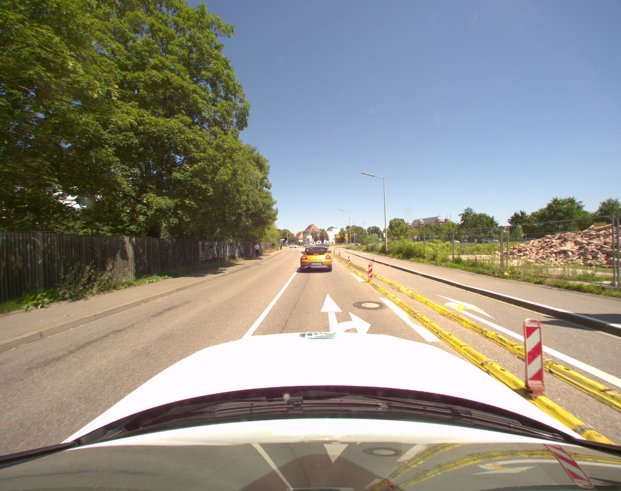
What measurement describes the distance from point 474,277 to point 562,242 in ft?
38.7

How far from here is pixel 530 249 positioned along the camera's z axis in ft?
56.2

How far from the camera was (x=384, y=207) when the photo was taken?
976 inches

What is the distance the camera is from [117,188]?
28.1ft

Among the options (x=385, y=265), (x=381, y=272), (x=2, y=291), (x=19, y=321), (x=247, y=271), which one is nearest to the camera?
(x=19, y=321)

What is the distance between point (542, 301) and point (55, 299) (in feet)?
41.3

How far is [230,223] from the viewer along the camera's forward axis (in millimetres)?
14094

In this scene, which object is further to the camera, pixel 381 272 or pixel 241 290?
pixel 381 272

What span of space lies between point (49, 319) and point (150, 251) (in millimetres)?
6323

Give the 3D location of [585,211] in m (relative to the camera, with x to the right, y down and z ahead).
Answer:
(84.14, -10.03, 72.28)

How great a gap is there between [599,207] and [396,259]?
289 feet

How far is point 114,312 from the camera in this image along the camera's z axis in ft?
19.0

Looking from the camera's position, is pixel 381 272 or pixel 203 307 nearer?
pixel 203 307

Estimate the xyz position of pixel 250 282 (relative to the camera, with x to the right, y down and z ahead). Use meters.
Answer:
(-2.87, 1.67, 10.29)

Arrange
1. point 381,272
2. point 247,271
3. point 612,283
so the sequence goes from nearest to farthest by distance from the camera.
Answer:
point 612,283, point 381,272, point 247,271

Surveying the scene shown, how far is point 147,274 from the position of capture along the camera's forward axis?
10.8 meters

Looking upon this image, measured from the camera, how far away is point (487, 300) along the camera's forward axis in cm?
636

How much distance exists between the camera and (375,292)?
294 inches

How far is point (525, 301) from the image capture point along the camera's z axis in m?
5.67

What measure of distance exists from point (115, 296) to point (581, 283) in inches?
549

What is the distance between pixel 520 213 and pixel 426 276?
310ft

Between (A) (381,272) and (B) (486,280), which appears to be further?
(A) (381,272)

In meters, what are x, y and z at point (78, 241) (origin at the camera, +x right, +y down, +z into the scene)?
(-7.87, -0.08, 7.74)
